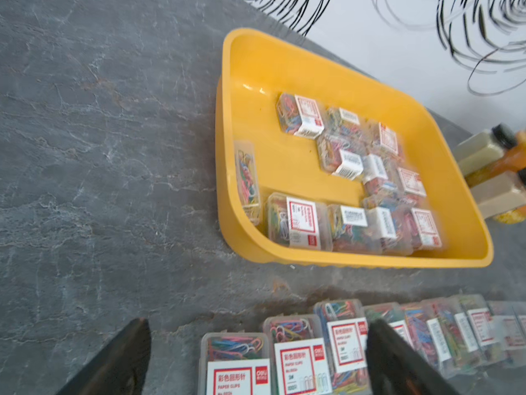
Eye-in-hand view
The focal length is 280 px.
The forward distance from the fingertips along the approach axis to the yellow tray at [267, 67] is 308 millimetres.
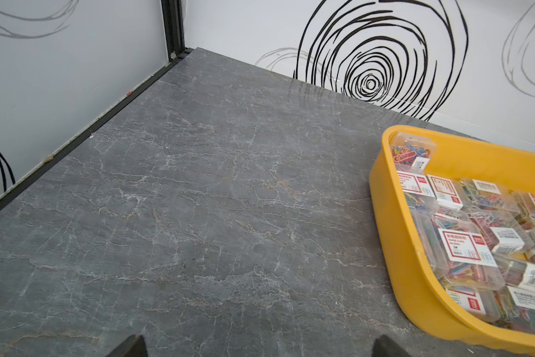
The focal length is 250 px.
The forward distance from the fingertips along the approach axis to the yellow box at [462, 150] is 272 millimetres.
